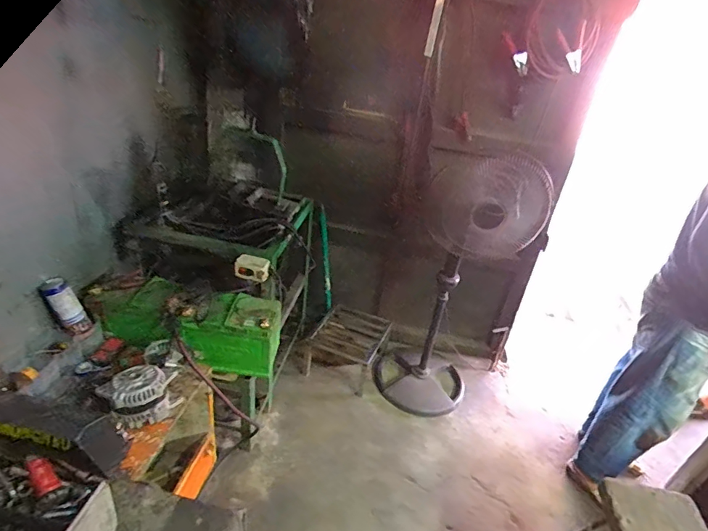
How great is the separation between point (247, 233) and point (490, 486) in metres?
1.37

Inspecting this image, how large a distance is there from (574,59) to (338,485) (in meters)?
1.76

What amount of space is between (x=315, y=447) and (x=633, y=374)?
1.24 meters

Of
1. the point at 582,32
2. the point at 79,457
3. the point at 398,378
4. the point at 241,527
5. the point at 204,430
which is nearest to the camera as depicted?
the point at 79,457

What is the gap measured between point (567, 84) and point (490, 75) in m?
0.31

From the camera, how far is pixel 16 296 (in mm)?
1210

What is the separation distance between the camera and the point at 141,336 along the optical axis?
1429 mm

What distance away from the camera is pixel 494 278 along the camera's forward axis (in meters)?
2.02

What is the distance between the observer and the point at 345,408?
203.6 cm

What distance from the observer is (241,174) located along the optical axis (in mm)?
2072

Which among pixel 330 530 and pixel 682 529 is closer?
pixel 682 529

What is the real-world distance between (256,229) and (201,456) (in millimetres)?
814

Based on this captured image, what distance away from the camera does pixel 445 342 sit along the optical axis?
2.23 meters

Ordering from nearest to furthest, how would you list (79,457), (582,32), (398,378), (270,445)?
(79,457) → (582,32) → (270,445) → (398,378)

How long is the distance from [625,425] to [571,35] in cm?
135.3

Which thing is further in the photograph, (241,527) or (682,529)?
(682,529)

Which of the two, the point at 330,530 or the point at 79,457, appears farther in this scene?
the point at 330,530

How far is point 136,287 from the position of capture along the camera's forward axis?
155.6cm

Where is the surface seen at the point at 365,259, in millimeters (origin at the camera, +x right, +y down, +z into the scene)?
(59, -30, 2164)

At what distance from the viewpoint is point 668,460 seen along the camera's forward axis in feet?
6.33

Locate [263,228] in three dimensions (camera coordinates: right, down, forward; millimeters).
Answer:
(-337, -139, 1643)

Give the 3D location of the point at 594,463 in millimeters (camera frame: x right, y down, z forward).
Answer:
(924, 762, 1694)

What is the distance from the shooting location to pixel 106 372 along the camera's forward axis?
1.26 metres
